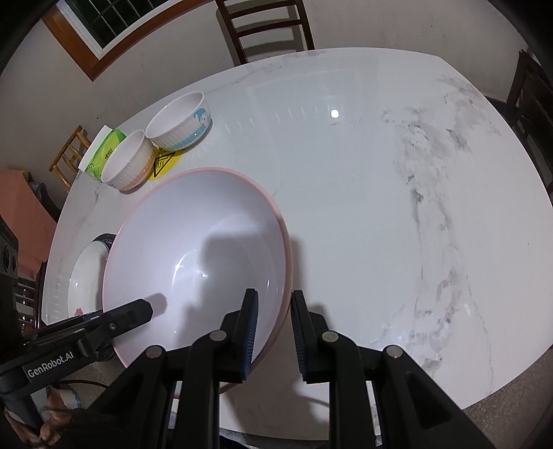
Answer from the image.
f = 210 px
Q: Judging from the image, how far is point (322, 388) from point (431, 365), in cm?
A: Best guess: 10 cm.
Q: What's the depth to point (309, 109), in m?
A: It's roughly 0.27 m from the lens.
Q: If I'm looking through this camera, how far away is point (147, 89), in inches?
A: That's 33 in.
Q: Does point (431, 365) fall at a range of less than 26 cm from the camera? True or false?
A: True.
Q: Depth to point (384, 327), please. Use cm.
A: I'd estimate 15 cm.
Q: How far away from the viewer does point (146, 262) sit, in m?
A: Roughly 0.16 m.
